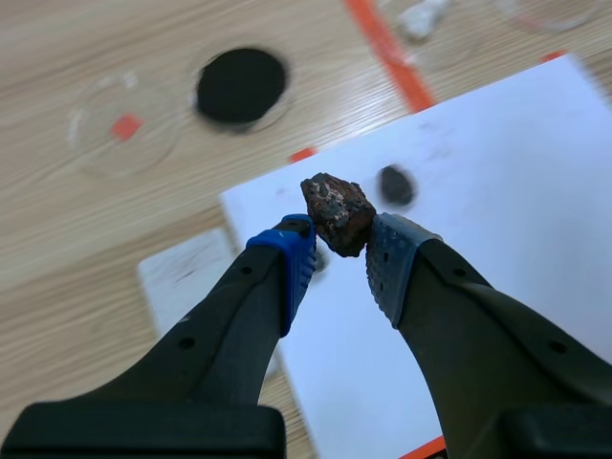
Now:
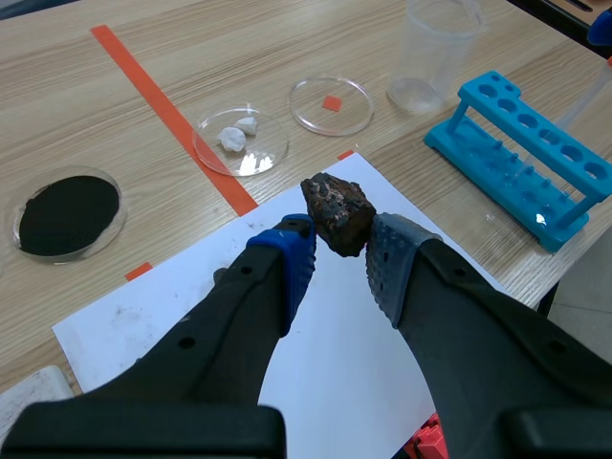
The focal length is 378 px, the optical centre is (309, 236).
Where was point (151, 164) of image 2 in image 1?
[323, 42]
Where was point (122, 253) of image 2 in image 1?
[287, 134]
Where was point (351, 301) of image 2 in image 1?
[529, 231]
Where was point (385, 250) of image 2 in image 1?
on the gripper
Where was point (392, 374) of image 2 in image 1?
[564, 321]
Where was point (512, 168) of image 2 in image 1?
out of view
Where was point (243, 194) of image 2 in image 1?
[421, 88]
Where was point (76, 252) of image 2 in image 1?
[244, 126]
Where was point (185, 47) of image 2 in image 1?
out of view
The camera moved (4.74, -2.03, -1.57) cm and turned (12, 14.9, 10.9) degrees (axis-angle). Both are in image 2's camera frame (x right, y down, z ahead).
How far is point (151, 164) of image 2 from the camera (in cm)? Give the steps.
In image 1: (323, 42)
Lens distortion: small
Corrected for the turn = (323, 42) rotated by (-12, -14.9, -10.9) degrees = (198, 139)
Shift in x = 198 - 151 = 47 px
Pixels from centre = 198 - 309 = -111 px
Depth = (focal length * move right - pixels from centre * move ahead) / shift = (378 * 4.74 - (-111) * (-1.57)) / 47 = (1791.72 - 174.27) / 47 = 1617.45 / 47 = 34.4 cm
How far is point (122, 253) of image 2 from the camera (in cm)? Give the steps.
In image 1: (287, 134)
Lens distortion: small
Corrected for the turn = (287, 134) rotated by (-12, -14.9, -10.9) degrees = (175, 228)
Shift in x = 175 - 122 = 53 px
Pixels from centre = 175 - 309 = -134 px
Depth = (focal length * move right - pixels from centre * move ahead) / shift = (378 * 4.74 - (-134) * (-1.57)) / 53 = (1791.72 - 210.38) / 53 = 1581.34 / 53 = 29.8 cm
